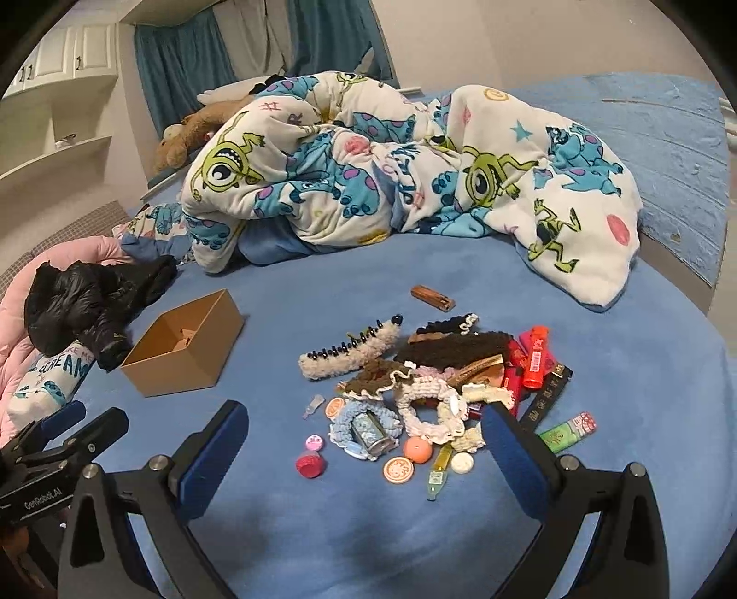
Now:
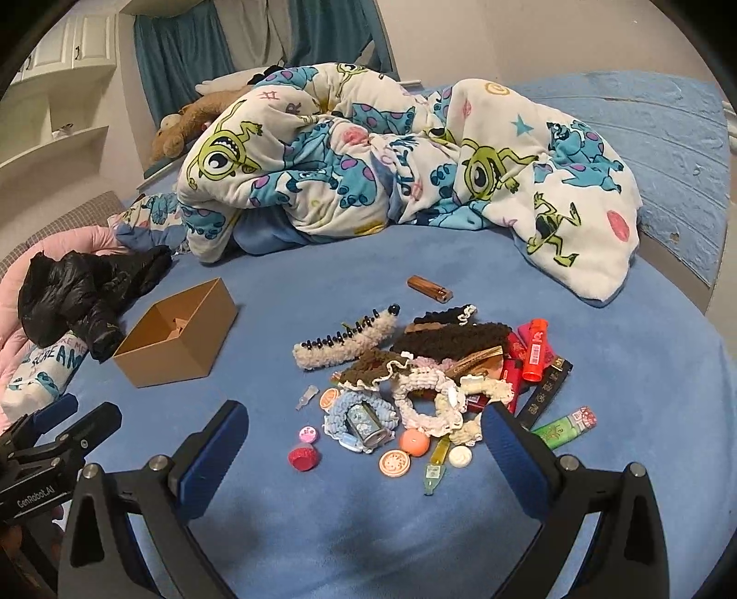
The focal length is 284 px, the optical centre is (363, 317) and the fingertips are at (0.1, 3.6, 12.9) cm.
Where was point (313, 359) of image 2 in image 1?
[318, 369]
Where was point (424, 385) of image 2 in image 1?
[426, 394]
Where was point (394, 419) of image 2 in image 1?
[398, 427]
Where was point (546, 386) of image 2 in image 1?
[546, 393]
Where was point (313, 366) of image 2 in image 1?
[319, 376]
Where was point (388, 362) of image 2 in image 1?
[391, 372]
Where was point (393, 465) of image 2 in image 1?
[397, 472]
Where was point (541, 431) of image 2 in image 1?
[542, 436]
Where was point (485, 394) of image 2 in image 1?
[486, 401]
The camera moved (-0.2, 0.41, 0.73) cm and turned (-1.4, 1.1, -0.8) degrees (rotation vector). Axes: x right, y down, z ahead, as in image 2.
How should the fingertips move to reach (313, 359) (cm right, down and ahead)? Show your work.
Same point in image 1: (318, 369)
Lens distortion: small
With the camera's turn undone = (318, 369) rotated by (1.4, -1.1, 0.8) degrees = (312, 361)
Shift in y = 361 - 359 = 2 px, too small to triangulate
Depth by eye: about 31.5 cm
Right of the camera: about -5.7 cm
Down from the camera: about 4.7 cm
From the fingertips = (right, down, depth) - fingertips = (-5.7, 4.7, 31.5) - (0.1, 3.6, 12.9) = (-5.8, 1.1, 18.6) cm
Between the fingers? no
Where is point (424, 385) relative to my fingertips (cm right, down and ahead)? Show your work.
Same point in image 1: (426, 394)
Lens distortion: small
With the camera's turn undone = (426, 394) rotated by (1.4, -1.1, 0.8) degrees = (419, 387)
Shift in x = 419 - 424 = -5 px, too small to triangulate
Depth by eye: about 23.2 cm
Right of the camera: about 5.1 cm
Down from the camera: about 5.7 cm
From the fingertips = (right, down, depth) - fingertips = (5.1, 5.7, 23.2) - (0.1, 3.6, 12.9) = (5.0, 2.1, 10.3) cm
Between the fingers? no
